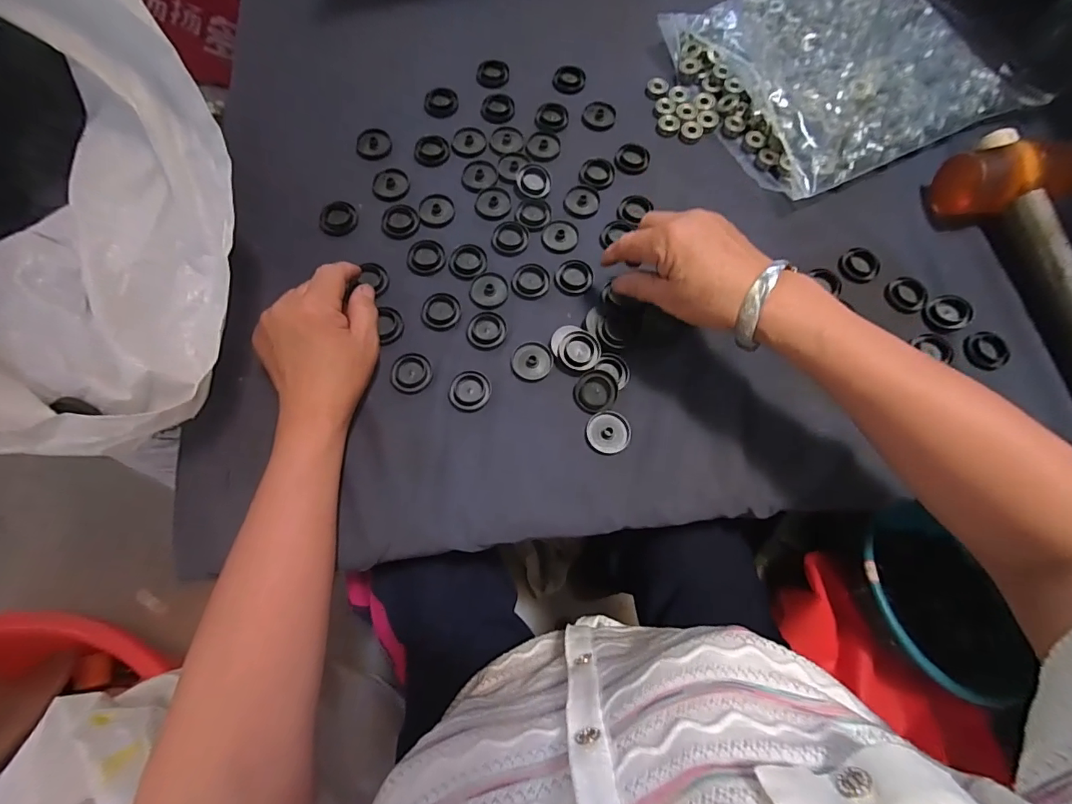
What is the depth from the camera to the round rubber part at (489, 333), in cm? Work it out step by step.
Edge pixels: (467, 331), (506, 331)
Physical size across the line of sight ≈ 3.3 cm
Size in pixels = 506 - 467 = 39 px
Focal length ≈ 480 px
Depth = focal length * physical size / size in pixels = 480 * 3.3 / 39 = 40.6 cm
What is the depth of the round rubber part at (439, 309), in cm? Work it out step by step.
Edge pixels: (422, 312), (460, 312)
Physical size across the line of sight ≈ 3.2 cm
Size in pixels = 460 - 422 = 38 px
Depth = focal length * physical size / size in pixels = 480 * 3.2 / 38 = 40.4 cm
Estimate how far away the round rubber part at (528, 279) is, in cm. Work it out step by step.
Edge pixels: (512, 281), (550, 281)
Physical size across the line of sight ≈ 3.3 cm
Size in pixels = 550 - 512 = 38 px
Depth = focal length * physical size / size in pixels = 480 * 3.3 / 38 = 41.7 cm
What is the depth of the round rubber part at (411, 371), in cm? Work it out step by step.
Edge pixels: (391, 373), (431, 373)
Physical size across the line of sight ≈ 3.3 cm
Size in pixels = 431 - 391 = 40 px
Depth = focal length * physical size / size in pixels = 480 * 3.3 / 40 = 39.6 cm
